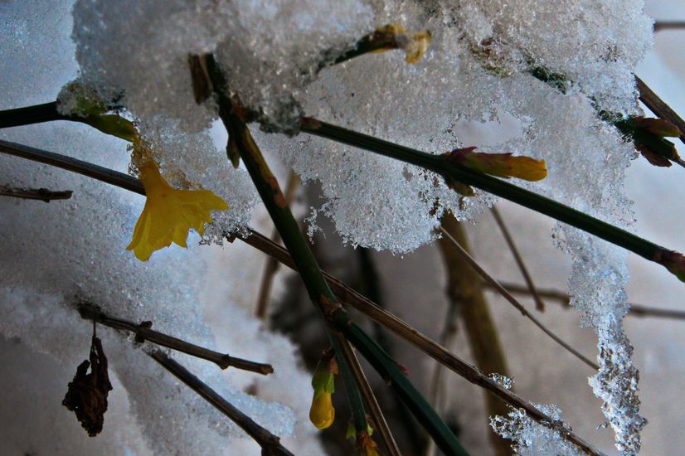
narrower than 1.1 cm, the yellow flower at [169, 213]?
No.
